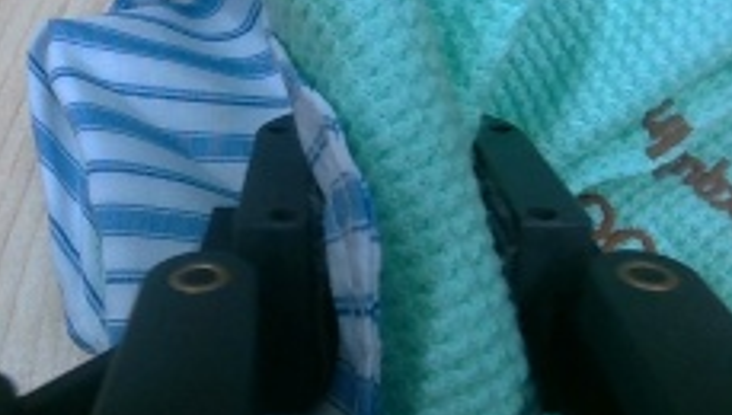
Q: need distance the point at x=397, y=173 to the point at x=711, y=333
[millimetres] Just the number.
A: 36
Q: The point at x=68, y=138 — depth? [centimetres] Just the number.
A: 10.8
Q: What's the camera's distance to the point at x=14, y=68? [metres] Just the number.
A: 0.129
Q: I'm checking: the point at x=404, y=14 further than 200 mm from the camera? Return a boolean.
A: false
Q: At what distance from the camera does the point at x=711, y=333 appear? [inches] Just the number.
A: 2.6
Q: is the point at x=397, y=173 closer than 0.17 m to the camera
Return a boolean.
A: true
